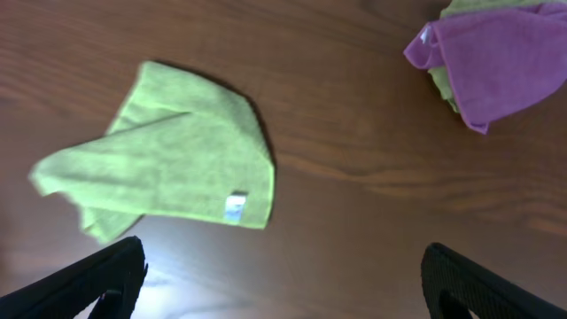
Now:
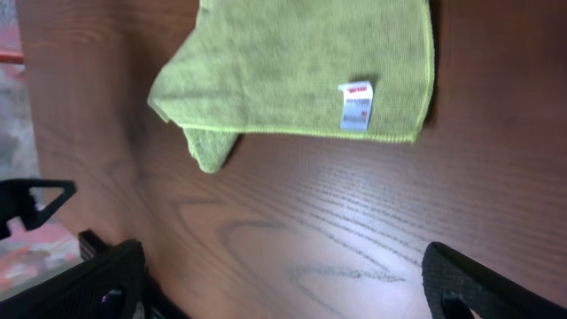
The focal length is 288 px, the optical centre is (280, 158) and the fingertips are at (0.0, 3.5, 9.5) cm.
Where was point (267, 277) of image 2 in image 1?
out of view
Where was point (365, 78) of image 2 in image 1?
[241, 193]
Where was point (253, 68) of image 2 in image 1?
[170, 174]
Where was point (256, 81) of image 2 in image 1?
[170, 182]
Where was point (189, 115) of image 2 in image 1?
[97, 196]
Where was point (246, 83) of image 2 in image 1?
[163, 182]
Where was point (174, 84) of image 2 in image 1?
[81, 167]
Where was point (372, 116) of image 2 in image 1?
[242, 213]
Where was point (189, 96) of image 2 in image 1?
[102, 181]
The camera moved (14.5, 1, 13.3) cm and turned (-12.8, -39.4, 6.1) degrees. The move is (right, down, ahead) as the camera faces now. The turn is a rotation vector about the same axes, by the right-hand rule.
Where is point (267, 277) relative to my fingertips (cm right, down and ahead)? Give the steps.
Same point in image 1: out of view, so can't triangulate
Depth ≈ 28.9 cm
Right of the camera ≈ -1.3 cm
Down from the camera ≈ 12.1 cm
From the fingertips = (right, down, depth) − fingertips = (-1.3, 12.1, 28.9) − (0.0, 3.5, 9.5) = (-1.3, 8.6, 19.4) cm
Between the fingers? no
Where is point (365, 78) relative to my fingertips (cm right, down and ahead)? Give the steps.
Same point in image 1: (241, 193)
Lens distortion: small
Corrected for the turn = (241, 193) rotated by (12.8, 39.4, -6.1) degrees = (459, 118)
Shift in x = 459 − 365 = 94 px
Pixels from centre = 459 − 280 = 179 px
Depth = (focal length × move right − pixels from centre × move ahead) / shift = (288 × 14.5 − 179 × 13.3) / 94 = (4176 − 2380.7) / 94 = 1795.3 / 94 = 19.1 cm
Right of the camera = (x − centre x) × depth / focal length = (365 − 280) × 19.1 / 288 = 5.6 cm
Down from the camera = (y − centre y) × depth / focal length = (78 − 158) × 19.1 / 288 = -5.3 cm
From the fingertips = (right, down, depth) − fingertips = (5.6, -5.3, 19.1) − (0.0, 3.5, 9.5) = (5.6, -8.8, 9.6) cm
Between the fingers? no
